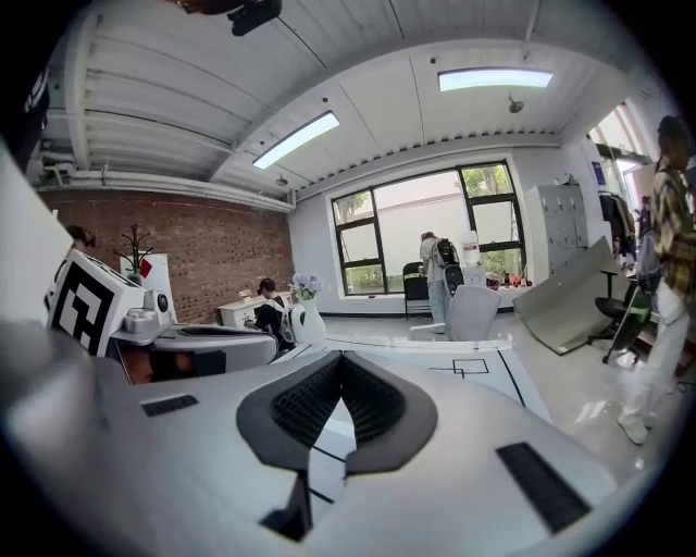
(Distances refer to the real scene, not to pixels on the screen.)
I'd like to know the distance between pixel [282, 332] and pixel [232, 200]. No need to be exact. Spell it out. Two hundred forty-seven centimetres
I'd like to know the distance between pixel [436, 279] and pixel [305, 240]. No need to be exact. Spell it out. Two hundred seventy-nine centimetres
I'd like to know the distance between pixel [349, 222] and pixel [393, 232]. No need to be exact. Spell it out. Ninety-six centimetres
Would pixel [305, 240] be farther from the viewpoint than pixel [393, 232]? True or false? True
